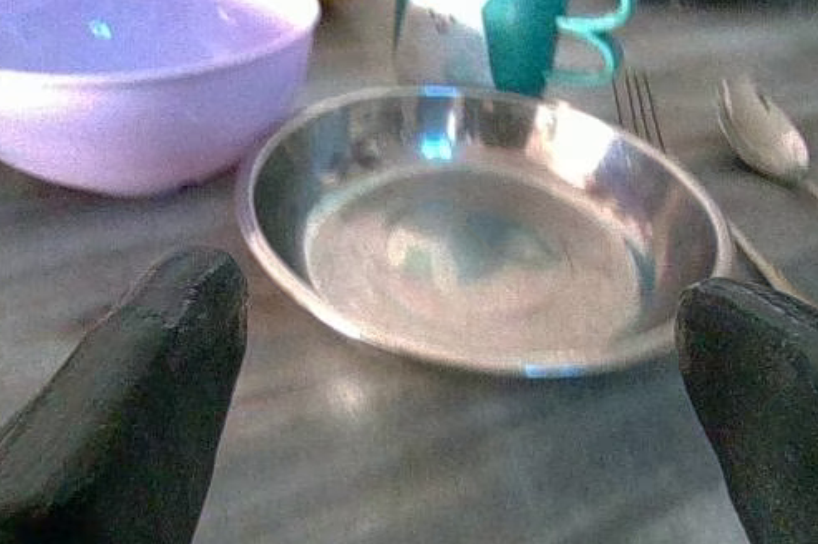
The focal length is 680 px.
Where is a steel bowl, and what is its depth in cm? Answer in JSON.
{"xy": [482, 231], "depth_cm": 24.7}
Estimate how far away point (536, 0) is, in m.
0.267
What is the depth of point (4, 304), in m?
0.202
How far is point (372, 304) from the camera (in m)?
0.209
